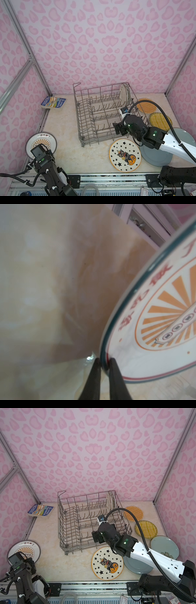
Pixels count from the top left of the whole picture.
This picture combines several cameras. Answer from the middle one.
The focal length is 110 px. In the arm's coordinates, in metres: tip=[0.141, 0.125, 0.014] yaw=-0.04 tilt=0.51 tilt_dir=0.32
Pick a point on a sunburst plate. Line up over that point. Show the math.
Sunburst plate: at (189, 305)
Where the gripper would land: (96, 354)
Error right in the picture: about 0.082 m
Error up in the picture: about 0.043 m
Picture right, in the arm's axes = (cos(yaw), sin(yaw)) = (cos(-0.04), sin(-0.04)) = (0.999, -0.040)
Picture up, in the arm's axes = (-sin(yaw), cos(yaw)) = (0.040, 0.999)
Move = error right * picture right + error up * picture up = 0.082 * (0.999, -0.040) + 0.043 * (0.040, 0.999) = (0.084, 0.040) m
Goal = tip + move = (0.141, 0.125) + (0.084, 0.040) = (0.225, 0.165) m
Length of the move = sqrt(0.084^2 + 0.040^2) = 0.093 m
Lined up already (within 0.02 m)? 0.093 >= 0.02, so no
